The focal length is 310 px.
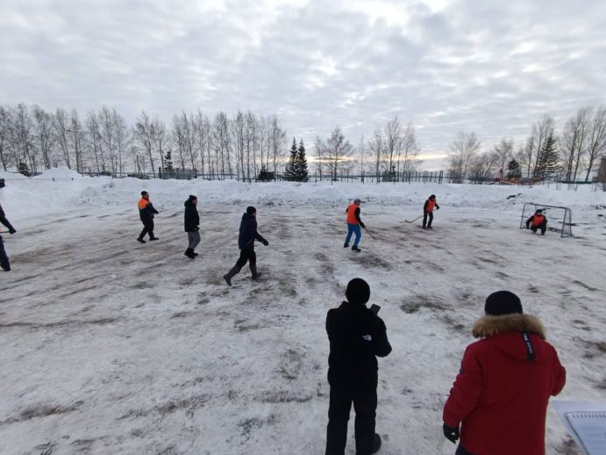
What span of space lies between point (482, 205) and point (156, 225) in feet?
72.4

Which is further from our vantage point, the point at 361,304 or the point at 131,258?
the point at 131,258

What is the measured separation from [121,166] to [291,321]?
54.5 meters

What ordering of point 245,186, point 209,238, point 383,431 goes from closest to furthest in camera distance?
point 383,431, point 209,238, point 245,186

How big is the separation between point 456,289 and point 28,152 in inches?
2432

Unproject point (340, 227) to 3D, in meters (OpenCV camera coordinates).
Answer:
(1.73, -0.02, 14.15)

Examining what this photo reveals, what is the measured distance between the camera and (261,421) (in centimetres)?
314

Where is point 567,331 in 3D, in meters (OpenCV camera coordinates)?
(4.28, 1.68, 4.99)

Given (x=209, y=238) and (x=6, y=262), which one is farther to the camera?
(x=209, y=238)

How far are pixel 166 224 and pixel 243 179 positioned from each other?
28.3 m

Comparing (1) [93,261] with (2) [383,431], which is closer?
(2) [383,431]

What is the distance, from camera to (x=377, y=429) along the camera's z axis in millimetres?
3076

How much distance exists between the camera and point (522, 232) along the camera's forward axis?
13499 mm

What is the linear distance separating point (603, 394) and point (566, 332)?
1.57 metres

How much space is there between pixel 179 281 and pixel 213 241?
4.16m

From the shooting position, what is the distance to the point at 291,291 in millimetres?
6526

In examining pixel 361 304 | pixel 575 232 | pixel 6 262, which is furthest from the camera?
pixel 575 232

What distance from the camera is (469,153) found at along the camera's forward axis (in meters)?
55.9

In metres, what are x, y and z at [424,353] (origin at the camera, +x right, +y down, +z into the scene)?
(1.71, 1.78, 4.35)

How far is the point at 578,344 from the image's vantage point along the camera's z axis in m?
4.62

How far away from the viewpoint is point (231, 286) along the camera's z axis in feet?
22.1

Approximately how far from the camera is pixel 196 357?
4192mm

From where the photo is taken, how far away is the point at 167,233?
12372mm
